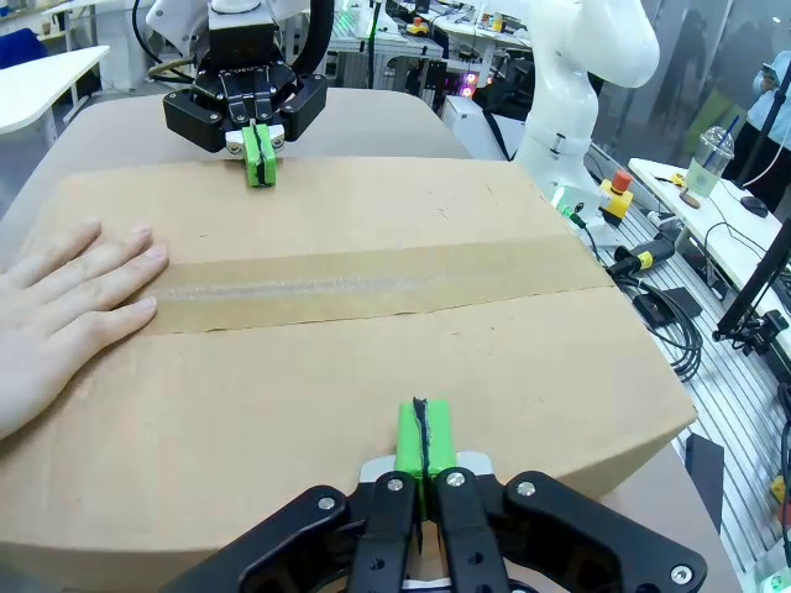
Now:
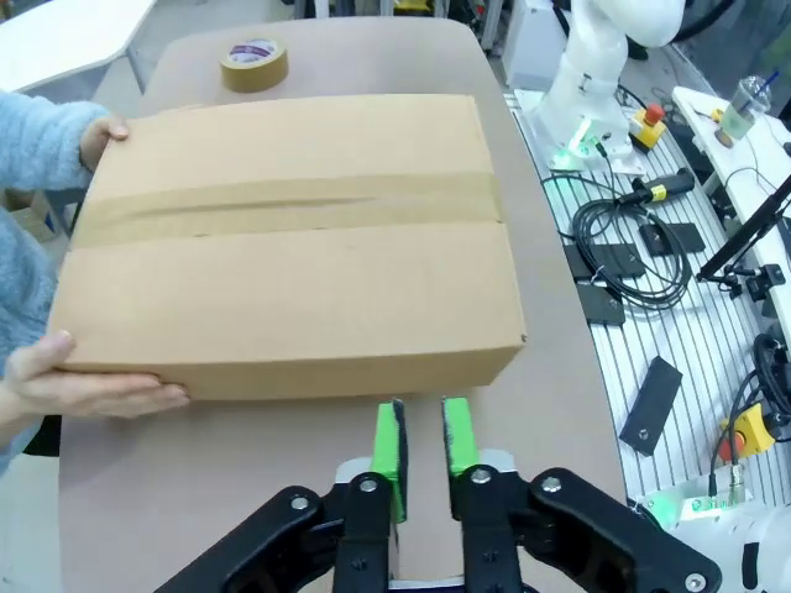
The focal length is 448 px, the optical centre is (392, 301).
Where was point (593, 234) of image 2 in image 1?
hidden
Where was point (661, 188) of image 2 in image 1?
[647, 254]
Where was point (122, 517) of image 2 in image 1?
out of view
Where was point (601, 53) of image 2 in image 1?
[572, 107]
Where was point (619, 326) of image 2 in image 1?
hidden
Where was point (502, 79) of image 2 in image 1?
hidden
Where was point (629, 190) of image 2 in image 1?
[611, 262]
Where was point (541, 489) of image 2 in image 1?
on the gripper
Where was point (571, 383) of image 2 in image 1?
[653, 477]
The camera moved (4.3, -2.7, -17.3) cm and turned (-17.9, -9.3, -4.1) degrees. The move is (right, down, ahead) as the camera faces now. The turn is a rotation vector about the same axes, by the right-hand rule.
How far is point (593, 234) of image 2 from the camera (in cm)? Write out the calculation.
In image 1: hidden, so can't triangulate
Depth by eye ≈ 71.6 cm
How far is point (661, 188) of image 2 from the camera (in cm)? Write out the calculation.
In image 1: (647, 254)
Lens distortion: too large to triangulate
Depth by eye ≈ 73.4 cm
